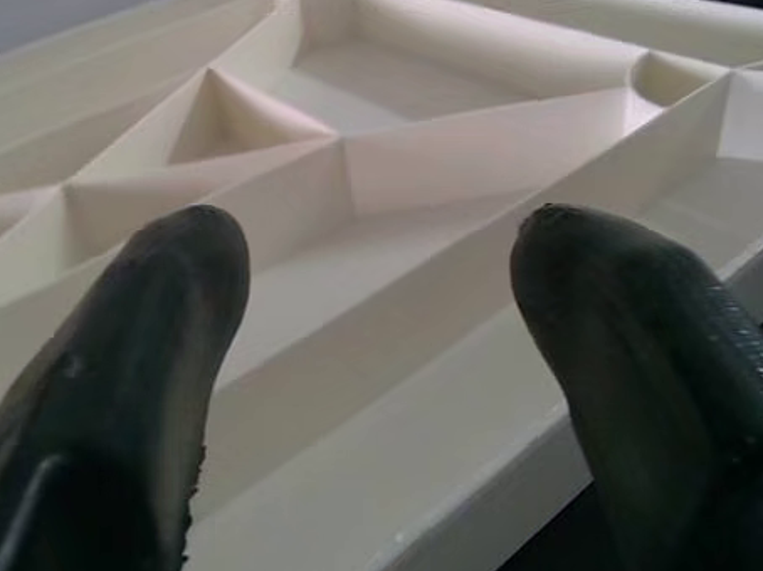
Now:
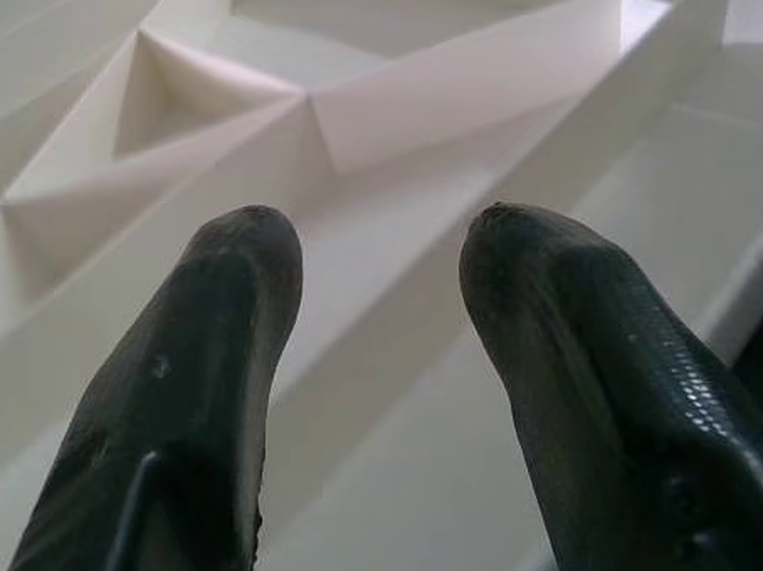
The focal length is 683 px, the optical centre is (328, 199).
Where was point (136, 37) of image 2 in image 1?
[205, 73]
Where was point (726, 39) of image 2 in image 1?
[721, 152]
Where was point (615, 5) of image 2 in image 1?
[620, 106]
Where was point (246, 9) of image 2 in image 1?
[305, 65]
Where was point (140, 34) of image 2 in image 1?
[209, 71]
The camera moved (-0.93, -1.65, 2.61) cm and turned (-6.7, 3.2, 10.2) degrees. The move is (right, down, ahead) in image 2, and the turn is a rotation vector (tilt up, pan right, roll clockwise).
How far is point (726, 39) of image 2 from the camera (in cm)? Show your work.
Match in image 1: (721, 152)
Lens distortion: small
Without the rotation = (721, 152) rotated by (6.7, -3.2, -10.2) degrees = (658, 8)
Disparity in x = 658 - 726 = -68 px
Pixels from centre = 658 - 328 = 330 px
Depth = (focal length × move right - pixels from centre × move ahead) / disparity = (683 × (-0.93) - 330 × 2.61) / (-68) = (-635.19 - 861.3) / (-68) = -1496.49 / (-68) = 22.0 cm
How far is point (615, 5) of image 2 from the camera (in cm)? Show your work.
Match in image 1: (620, 106)
Lens distortion: small
Without the rotation = (620, 106) rotated by (6.7, -3.2, -10.2) degrees = (555, -21)
Disparity in x = 555 - 615 = -60 px
Pixels from centre = 555 - 328 = 227 px
Depth = (focal length × move right - pixels from centre × move ahead) / disparity = (683 × (-0.93) - 227 × 2.61) / (-60) = (-635.19 - 592.47) / (-60) = -1227.66 / (-60) = 20.5 cm
